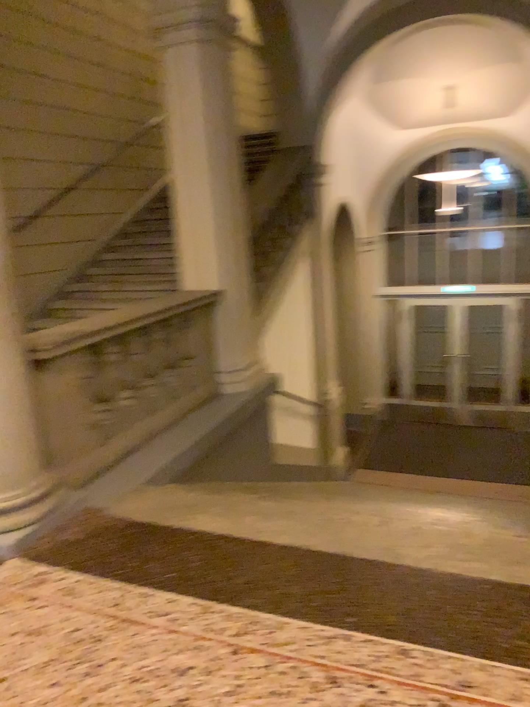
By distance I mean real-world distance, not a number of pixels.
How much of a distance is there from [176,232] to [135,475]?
212cm

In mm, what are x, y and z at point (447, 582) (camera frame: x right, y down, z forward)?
(721, 932, 2303)

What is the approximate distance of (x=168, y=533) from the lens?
9.16 feet

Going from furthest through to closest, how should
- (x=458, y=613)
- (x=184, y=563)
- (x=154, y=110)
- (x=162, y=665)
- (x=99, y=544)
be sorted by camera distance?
(x=154, y=110), (x=99, y=544), (x=184, y=563), (x=458, y=613), (x=162, y=665)

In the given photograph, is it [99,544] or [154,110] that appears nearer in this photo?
[99,544]

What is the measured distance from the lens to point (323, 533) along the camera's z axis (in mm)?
2701

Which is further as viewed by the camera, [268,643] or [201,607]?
[201,607]

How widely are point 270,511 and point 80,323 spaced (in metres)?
1.60

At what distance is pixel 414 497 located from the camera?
3102 mm

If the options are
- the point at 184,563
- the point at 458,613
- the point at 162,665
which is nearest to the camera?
the point at 162,665

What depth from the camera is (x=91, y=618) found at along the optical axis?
2.23m

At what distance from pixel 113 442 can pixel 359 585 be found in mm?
2029

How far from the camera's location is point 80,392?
353 cm

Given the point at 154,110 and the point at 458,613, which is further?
the point at 154,110

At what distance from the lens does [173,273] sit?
4.87 m

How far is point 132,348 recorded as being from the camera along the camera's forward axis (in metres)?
4.11

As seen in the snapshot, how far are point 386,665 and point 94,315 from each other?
104 inches

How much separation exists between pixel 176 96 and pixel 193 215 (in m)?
0.90

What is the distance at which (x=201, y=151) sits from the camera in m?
4.64

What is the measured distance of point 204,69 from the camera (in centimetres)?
457

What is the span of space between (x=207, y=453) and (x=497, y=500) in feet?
7.42

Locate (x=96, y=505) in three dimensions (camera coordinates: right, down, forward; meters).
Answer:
(-0.89, 0.85, 3.13)

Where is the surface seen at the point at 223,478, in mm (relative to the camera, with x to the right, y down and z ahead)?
(-288, 946, 4195)
